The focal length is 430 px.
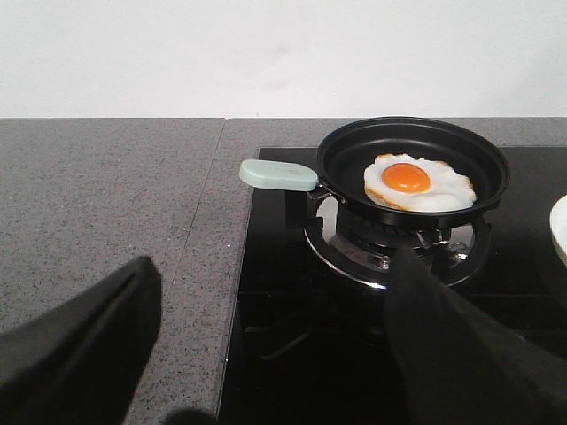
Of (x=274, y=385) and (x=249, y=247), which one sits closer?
(x=274, y=385)

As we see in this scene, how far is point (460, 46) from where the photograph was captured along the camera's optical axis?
600 millimetres

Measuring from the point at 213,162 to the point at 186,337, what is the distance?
268 mm

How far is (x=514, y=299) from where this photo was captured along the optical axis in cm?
36.4

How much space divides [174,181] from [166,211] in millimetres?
58

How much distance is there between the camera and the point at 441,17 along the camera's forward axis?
1.894ft

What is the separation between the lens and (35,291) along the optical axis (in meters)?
0.383

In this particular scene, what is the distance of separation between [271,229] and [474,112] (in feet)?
1.311

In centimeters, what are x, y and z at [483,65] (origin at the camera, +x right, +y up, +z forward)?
(27.9, 17.9, 61.4)

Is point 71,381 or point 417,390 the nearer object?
point 71,381

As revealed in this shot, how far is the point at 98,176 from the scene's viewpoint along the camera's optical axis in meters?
0.537

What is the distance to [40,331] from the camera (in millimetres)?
75

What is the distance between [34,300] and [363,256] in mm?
287

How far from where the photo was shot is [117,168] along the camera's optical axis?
0.552m

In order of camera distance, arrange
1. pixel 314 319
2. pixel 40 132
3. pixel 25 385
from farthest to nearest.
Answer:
pixel 40 132, pixel 314 319, pixel 25 385

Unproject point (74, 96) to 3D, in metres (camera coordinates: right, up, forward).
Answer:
(-0.314, 0.144, 0.657)

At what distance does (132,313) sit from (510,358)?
7.4 centimetres

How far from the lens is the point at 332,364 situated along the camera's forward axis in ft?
1.043

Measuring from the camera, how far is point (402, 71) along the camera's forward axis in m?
0.622

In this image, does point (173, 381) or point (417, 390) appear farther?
point (173, 381)

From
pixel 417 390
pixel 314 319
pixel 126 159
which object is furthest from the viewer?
pixel 126 159

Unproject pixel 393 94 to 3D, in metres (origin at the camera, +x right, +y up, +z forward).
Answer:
(0.162, 0.146, 0.643)
